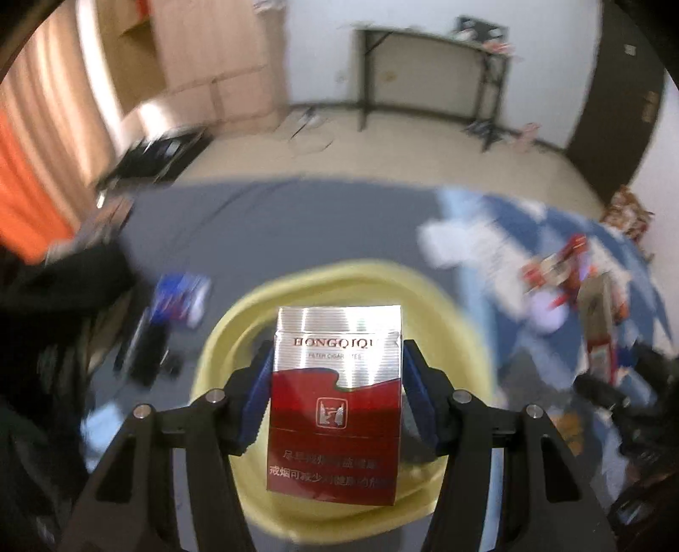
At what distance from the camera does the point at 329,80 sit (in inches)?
58.19

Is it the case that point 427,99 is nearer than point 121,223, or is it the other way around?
point 121,223

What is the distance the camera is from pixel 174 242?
325 millimetres

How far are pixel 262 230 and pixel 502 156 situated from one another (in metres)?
1.700

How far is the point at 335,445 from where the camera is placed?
0.083 m

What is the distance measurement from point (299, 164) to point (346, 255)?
1.073 meters

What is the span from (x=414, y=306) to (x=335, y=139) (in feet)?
4.491

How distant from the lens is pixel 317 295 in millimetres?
260

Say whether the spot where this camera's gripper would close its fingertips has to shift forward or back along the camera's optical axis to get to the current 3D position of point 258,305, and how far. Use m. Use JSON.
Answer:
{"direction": "forward", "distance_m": 0.113}

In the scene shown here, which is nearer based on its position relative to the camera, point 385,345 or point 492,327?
point 385,345

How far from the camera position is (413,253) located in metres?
0.307

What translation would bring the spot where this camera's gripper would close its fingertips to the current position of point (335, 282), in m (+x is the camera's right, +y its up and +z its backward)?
(0.000, 0.032, -0.127)

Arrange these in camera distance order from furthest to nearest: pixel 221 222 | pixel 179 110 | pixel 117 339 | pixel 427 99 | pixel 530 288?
pixel 427 99 > pixel 179 110 > pixel 221 222 > pixel 530 288 > pixel 117 339

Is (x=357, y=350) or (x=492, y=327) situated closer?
(x=357, y=350)

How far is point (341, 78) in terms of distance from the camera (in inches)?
57.49

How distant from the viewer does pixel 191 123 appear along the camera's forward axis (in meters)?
1.380

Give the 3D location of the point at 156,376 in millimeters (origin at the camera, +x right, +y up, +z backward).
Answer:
(-205, -111, -231)

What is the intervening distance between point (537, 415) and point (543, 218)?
413 mm

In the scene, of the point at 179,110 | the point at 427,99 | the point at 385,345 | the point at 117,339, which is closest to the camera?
the point at 385,345

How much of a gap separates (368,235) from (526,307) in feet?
0.742

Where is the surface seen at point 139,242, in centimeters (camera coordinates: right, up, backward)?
(-31.5, 6.0, -33.0)

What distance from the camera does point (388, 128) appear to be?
4.664 ft

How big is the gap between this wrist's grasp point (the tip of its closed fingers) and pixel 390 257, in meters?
0.195

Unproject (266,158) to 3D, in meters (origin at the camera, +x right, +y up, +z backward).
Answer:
(-0.371, 0.652, -1.262)

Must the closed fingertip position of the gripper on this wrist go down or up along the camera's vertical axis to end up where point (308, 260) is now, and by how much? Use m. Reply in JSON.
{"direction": "up", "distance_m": 0.057}

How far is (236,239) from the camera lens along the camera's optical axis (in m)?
0.322

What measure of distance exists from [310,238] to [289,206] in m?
0.067
